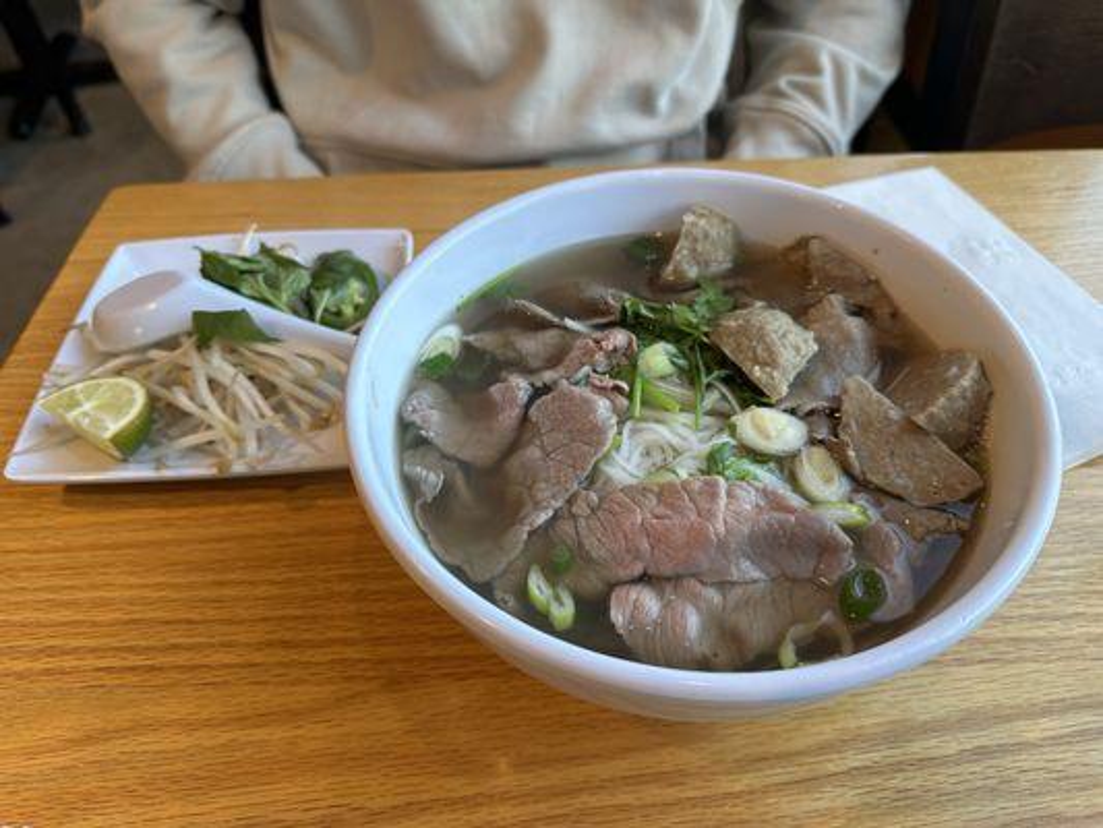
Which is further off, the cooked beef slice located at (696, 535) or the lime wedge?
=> the lime wedge
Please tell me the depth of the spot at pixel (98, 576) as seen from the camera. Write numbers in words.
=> seventeen inches
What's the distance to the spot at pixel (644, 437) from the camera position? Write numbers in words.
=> sixteen inches
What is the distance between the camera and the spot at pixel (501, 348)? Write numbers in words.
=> seventeen inches
